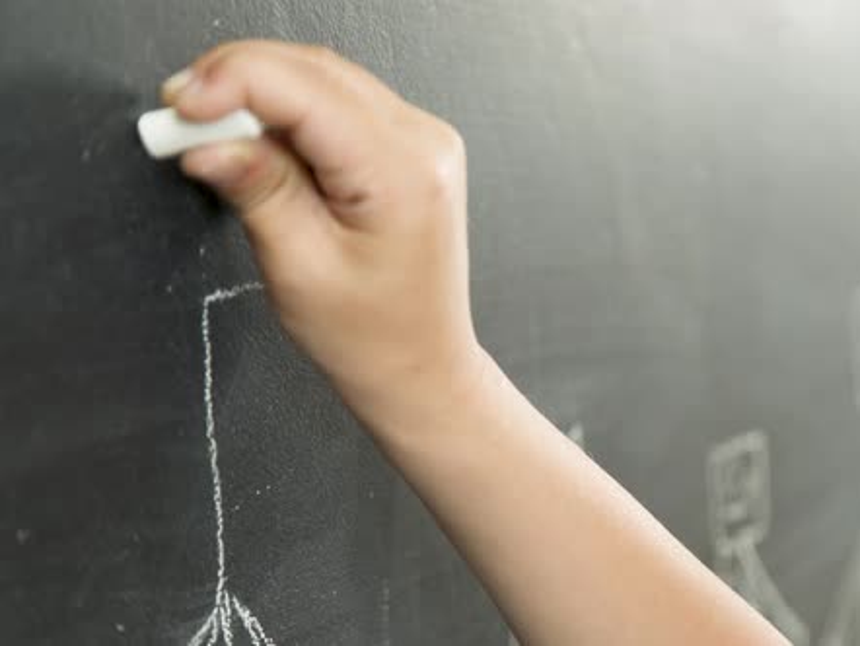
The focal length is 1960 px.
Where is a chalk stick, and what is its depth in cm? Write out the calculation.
Position in the image: (191, 133)
Opposite edges: (141, 135), (261, 125)
Size in pixels = √((261 − 141)² + (135 − 125)²) = 120 px
Physical size ≈ 4.0 cm
Distance = focal length × physical size ÷ size in pixels = 1960 × 4.0 ÷ 120 = 65.3 cm
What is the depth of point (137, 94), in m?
0.684
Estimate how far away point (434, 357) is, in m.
0.668
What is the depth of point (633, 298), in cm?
94.6
